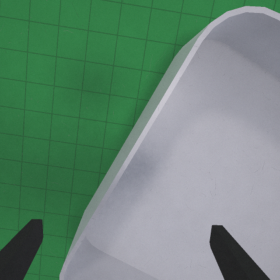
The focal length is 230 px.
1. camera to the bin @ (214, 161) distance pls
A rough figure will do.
Around 251 millimetres.
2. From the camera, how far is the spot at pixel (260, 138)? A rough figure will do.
247 millimetres.
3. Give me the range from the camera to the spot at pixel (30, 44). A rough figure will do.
Around 222 millimetres.
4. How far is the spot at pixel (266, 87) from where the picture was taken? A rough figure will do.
236 millimetres.
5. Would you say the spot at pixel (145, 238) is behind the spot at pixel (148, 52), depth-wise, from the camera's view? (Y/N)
Y
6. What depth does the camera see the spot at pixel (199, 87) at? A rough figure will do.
I'd say 234 millimetres.
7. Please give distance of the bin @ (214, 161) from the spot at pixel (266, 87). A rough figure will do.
The distance is about 91 millimetres.
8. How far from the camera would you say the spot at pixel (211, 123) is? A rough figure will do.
The depth is 242 millimetres.
